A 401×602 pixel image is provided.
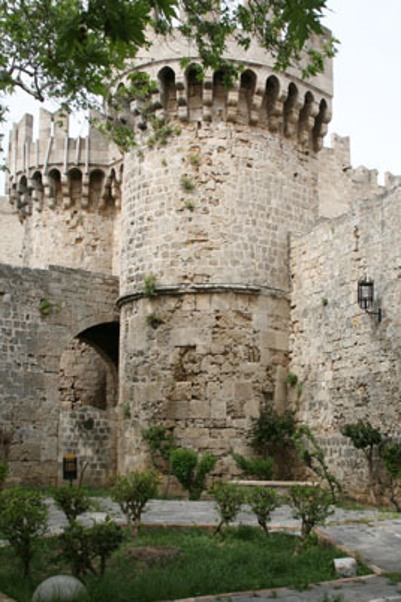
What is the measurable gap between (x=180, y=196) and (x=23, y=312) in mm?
4677

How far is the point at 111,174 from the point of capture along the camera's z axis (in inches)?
819

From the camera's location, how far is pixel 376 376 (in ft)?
40.8

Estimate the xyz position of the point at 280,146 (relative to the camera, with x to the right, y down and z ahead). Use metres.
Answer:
(1.81, -3.49, 16.09)

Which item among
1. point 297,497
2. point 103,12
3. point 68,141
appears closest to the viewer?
point 103,12

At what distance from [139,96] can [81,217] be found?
23.1ft

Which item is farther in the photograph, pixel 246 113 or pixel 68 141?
pixel 68 141

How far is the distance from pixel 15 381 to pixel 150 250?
4.35 metres

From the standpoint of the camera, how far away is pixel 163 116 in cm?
1586

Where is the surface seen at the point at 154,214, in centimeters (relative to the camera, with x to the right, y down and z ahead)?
(-99, -188, 1574)

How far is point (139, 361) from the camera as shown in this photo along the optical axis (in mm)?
15258

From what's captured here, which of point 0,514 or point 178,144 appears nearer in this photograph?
point 0,514

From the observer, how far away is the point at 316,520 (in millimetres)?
7612

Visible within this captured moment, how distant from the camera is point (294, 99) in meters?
16.0

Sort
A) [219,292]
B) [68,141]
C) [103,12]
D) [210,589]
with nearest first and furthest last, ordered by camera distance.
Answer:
[103,12], [210,589], [219,292], [68,141]

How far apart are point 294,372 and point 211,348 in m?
1.92

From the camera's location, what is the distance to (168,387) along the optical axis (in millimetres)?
14713

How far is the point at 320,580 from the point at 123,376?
10017 mm

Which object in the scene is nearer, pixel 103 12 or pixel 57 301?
pixel 103 12

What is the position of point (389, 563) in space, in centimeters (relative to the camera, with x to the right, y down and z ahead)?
(184, 255, 674)

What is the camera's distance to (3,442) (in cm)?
1573

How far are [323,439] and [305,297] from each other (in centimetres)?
308

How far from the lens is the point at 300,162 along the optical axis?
16.5 meters
